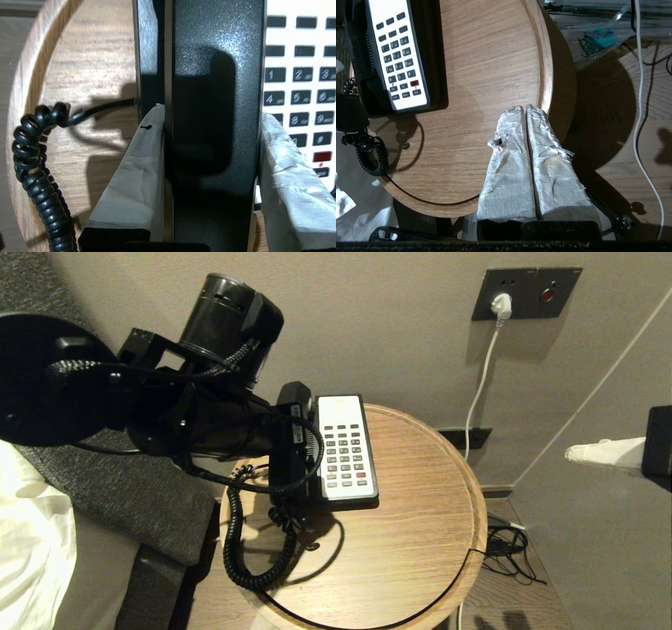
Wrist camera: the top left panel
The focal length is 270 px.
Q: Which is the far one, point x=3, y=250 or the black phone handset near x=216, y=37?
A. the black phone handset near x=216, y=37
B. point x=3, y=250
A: B. point x=3, y=250
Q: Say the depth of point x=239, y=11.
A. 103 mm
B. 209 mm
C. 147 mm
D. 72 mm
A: A. 103 mm
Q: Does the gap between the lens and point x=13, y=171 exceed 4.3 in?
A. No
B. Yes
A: B. Yes
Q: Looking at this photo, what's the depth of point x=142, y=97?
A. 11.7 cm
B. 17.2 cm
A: B. 17.2 cm
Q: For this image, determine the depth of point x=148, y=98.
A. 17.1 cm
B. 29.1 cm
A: A. 17.1 cm
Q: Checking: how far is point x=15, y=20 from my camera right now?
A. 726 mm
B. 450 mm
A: A. 726 mm
